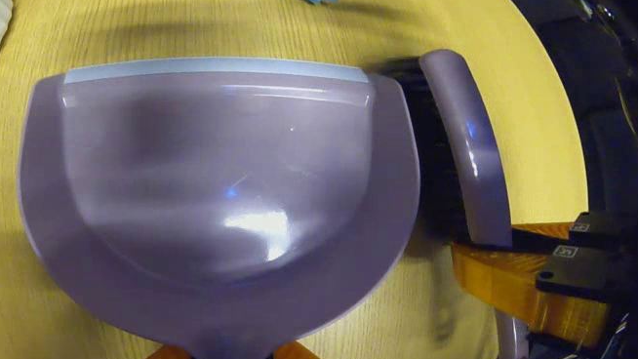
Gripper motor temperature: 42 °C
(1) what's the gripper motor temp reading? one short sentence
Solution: The gripper motor is at 42 °C.
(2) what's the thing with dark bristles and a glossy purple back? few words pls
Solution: A hand brush
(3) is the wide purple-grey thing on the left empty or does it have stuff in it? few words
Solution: It looks empty
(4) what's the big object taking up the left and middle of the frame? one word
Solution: Dustpan
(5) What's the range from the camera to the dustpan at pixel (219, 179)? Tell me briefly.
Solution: 15.8 cm, roughly.
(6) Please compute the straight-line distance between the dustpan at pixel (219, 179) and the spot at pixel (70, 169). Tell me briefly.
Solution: 8.5 cm or so.
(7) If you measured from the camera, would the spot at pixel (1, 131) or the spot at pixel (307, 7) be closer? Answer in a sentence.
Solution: It looks like the spot at pixel (1, 131) is nearer.
